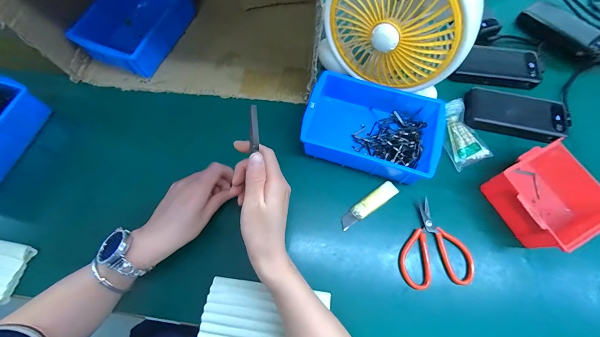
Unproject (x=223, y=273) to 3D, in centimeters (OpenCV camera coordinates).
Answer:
(-11.4, 15.7, 40.6)

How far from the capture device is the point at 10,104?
16.71 inches

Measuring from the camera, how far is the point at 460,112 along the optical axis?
459mm

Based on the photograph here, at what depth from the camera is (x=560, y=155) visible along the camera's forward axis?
42.7 centimetres

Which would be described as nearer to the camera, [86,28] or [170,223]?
[170,223]

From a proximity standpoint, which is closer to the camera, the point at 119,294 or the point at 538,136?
the point at 119,294

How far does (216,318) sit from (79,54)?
0.520 meters

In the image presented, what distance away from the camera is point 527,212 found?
0.365m

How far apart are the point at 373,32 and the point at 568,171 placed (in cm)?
37.3

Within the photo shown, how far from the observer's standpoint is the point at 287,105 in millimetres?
494

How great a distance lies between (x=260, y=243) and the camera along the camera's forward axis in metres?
0.284

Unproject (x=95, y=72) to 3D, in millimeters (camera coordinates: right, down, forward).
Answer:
(-400, -189, 531)

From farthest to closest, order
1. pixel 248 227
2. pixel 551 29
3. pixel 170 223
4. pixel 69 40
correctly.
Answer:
pixel 551 29 > pixel 69 40 > pixel 170 223 > pixel 248 227

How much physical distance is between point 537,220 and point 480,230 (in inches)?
2.93

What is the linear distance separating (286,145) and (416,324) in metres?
0.322

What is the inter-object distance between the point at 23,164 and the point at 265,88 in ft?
1.459

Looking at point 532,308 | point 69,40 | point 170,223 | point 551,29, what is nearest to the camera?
point 170,223

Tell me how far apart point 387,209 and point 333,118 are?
17.3 cm

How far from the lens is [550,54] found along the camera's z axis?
52.6 cm

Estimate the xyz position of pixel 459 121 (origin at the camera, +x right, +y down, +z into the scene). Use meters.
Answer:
(0.273, -0.080, 0.465)

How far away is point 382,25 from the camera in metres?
0.370

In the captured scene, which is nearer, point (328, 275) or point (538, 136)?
point (328, 275)

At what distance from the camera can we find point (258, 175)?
0.952 ft
